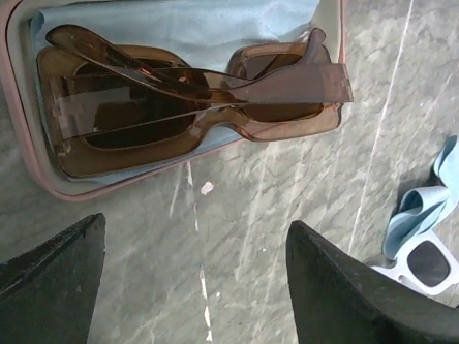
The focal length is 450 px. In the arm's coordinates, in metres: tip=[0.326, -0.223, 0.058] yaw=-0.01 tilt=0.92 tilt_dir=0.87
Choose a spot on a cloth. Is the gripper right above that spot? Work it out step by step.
Cloth: at (189, 22)
Going straight down, the gripper lands at: (124, 195)
Error right in the picture: about 0.022 m
Error up in the picture: about 0.069 m
Picture right, in the arm's axes = (cos(yaw), sin(yaw)) = (cos(-0.01), sin(-0.01)) = (1.000, -0.010)
Picture up, in the arm's axes = (-sin(yaw), cos(yaw)) = (0.010, 1.000)
Move = error right * picture right + error up * picture up = 0.022 * (1.000, -0.010) + 0.069 * (0.010, 1.000) = (0.023, 0.069) m
Goal = tip + move = (0.326, -0.223) + (0.023, 0.069) = (0.349, -0.154) m
Length of the move = sqrt(0.023^2 + 0.069^2) = 0.073 m
Lined up (within 0.02 m)? 0.073 >= 0.02, so no
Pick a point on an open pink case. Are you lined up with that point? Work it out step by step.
Open pink case: at (16, 99)
Going straight down, the gripper lands at: (124, 195)
Error right in the picture: about -0.042 m
Error up in the picture: about 0.042 m
Picture right, in the arm's axes = (cos(yaw), sin(yaw)) = (cos(-0.01), sin(-0.01)) = (1.000, -0.010)
Picture up, in the arm's axes = (-sin(yaw), cos(yaw)) = (0.010, 1.000)
Move = error right * picture right + error up * picture up = -0.042 * (1.000, -0.010) + 0.042 * (0.010, 1.000) = (-0.042, 0.042) m
Goal = tip + move = (0.326, -0.223) + (-0.042, 0.042) = (0.284, -0.181) m
Length of the move = sqrt((-0.042)^2 + 0.042^2) = 0.059 m
Lined up (within 0.02 m)? 0.059 >= 0.02, so no
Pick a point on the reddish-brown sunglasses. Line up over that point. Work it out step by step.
Reddish-brown sunglasses: at (127, 120)
Going straight down, the gripper lands at: (124, 195)
Error right in the picture: about -0.013 m
Error up in the picture: about 0.035 m
Picture right, in the arm's axes = (cos(yaw), sin(yaw)) = (cos(-0.01), sin(-0.01)) = (1.000, -0.010)
Picture up, in the arm's axes = (-sin(yaw), cos(yaw)) = (0.010, 1.000)
Move = error right * picture right + error up * picture up = -0.013 * (1.000, -0.010) + 0.035 * (0.010, 1.000) = (-0.013, 0.035) m
Goal = tip + move = (0.326, -0.223) + (-0.013, 0.035) = (0.313, -0.188) m
Length of the move = sqrt((-0.013)^2 + 0.035^2) = 0.037 m
Lined up already (within 0.02 m)? 0.037 >= 0.02, so no
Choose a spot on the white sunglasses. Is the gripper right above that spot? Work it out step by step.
White sunglasses: at (427, 262)
Going straight down, the gripper lands at: (124, 195)
Error right in the picture: about 0.254 m
Error up in the picture: about -0.093 m
Picture right, in the arm's axes = (cos(yaw), sin(yaw)) = (cos(-0.01), sin(-0.01)) = (1.000, -0.010)
Picture up, in the arm's axes = (-sin(yaw), cos(yaw)) = (0.010, 1.000)
Move = error right * picture right + error up * picture up = 0.254 * (1.000, -0.010) + (-0.093) * (0.010, 1.000) = (0.253, -0.096) m
Goal = tip + move = (0.326, -0.223) + (0.253, -0.096) = (0.579, -0.319) m
Length of the move = sqrt(0.253^2 + (-0.096)^2) = 0.271 m
Lined up (within 0.02 m)? 0.271 >= 0.02, so no
